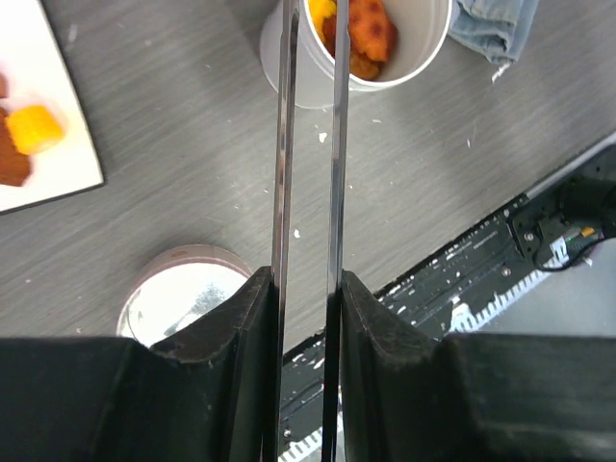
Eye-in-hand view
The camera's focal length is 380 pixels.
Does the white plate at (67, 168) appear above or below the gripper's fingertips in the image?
Above.
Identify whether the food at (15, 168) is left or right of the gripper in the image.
Left.
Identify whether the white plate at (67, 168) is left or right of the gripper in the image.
Left.
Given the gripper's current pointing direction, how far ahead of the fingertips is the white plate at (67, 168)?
Around 16.3 cm.
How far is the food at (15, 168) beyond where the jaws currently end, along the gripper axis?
Around 15.2 cm.
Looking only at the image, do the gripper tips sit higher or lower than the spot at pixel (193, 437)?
Higher.
